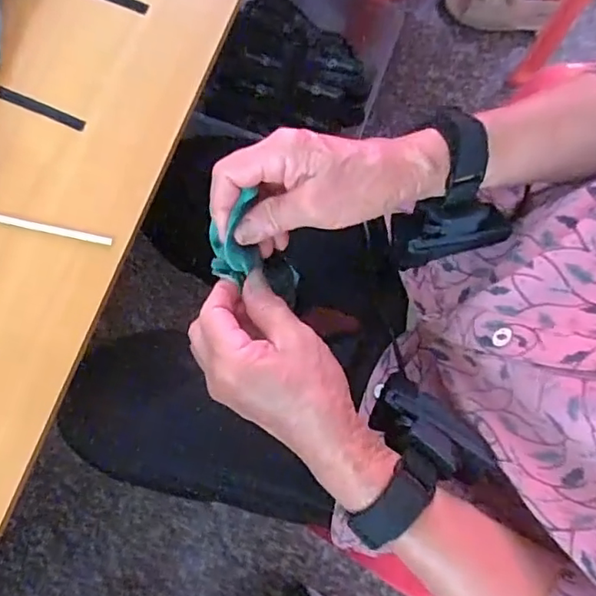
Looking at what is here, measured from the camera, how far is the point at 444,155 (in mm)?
356

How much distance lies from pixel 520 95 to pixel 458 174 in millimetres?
777

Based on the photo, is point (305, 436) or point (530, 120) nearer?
point (305, 436)

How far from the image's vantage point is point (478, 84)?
1.03 m

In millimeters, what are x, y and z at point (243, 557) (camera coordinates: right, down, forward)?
(-83, 376, 822)

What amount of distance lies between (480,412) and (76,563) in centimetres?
67.3

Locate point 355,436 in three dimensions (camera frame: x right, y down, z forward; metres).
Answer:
(0.031, 0.079, 0.330)

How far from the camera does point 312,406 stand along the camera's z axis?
0.33 m

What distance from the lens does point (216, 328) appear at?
34.0 centimetres

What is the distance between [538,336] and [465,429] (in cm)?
7.5

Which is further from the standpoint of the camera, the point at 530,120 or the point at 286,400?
the point at 530,120

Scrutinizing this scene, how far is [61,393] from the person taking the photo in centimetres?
38.4

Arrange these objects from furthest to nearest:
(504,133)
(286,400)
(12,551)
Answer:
(12,551), (504,133), (286,400)

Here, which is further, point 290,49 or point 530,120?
point 290,49

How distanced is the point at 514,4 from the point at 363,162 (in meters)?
0.95

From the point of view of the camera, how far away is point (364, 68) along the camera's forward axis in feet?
2.73

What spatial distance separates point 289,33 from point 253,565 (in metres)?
0.78

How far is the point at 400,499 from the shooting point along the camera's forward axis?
1.095ft

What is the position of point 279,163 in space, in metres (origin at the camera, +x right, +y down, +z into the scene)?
(-0.012, -0.083, 0.342)

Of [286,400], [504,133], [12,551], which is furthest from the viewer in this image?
[12,551]

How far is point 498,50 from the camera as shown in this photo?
1.04 metres

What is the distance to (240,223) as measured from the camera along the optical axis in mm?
358

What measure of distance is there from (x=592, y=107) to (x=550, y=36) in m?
0.69
